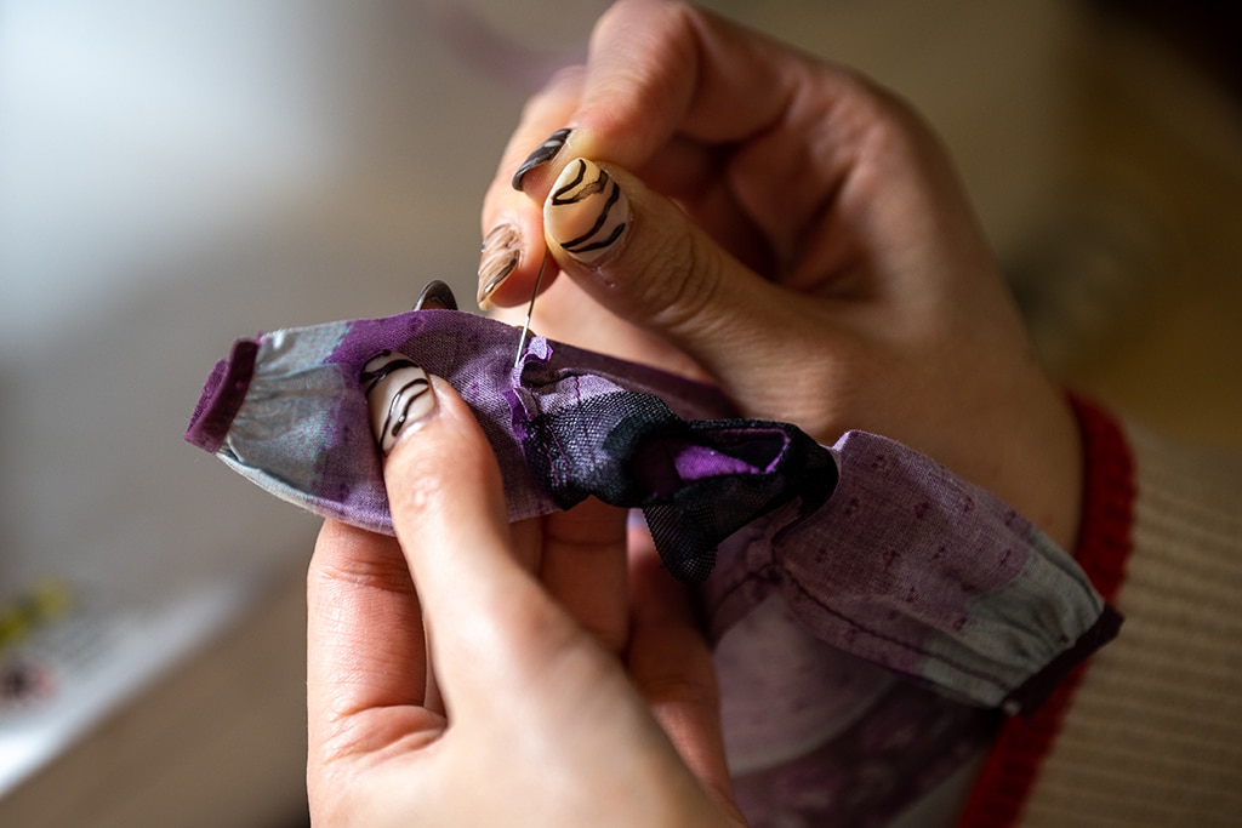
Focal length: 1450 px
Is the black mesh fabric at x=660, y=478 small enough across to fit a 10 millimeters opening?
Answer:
no
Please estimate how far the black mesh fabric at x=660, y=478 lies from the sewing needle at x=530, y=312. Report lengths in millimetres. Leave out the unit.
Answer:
40
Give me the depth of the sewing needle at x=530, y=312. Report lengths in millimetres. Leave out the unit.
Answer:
249
